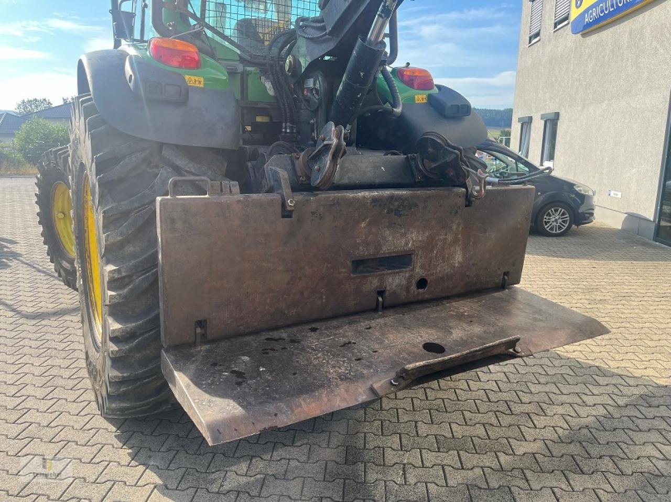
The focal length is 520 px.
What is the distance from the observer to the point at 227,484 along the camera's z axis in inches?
101

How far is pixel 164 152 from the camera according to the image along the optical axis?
283 cm

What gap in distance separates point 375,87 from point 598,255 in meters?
6.25

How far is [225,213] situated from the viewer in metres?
2.40

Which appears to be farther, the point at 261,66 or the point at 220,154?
the point at 261,66

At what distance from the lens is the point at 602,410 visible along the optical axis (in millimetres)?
3379

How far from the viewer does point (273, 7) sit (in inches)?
152

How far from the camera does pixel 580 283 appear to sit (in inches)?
259

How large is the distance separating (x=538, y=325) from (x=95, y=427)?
2.61m

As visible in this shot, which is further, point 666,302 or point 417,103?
point 666,302

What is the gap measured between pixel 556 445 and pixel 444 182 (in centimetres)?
165

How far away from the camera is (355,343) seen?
8.57ft

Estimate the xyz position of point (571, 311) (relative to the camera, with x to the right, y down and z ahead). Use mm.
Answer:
(1407, 363, 3113)

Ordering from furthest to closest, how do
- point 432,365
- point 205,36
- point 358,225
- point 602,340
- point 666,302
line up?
1. point 666,302
2. point 602,340
3. point 205,36
4. point 358,225
5. point 432,365

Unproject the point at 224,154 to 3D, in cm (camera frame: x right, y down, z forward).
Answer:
(-67, -58, 312)

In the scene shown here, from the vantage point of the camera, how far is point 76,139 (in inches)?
131

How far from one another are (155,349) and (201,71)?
159cm

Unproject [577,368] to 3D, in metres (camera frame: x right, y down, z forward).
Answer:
(1.86, 0.91, 4.00)

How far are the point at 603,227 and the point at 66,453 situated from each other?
428 inches

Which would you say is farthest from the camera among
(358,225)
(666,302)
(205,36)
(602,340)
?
(666,302)

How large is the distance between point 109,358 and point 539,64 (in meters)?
15.7

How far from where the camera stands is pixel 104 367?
106 inches

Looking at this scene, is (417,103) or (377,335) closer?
(377,335)
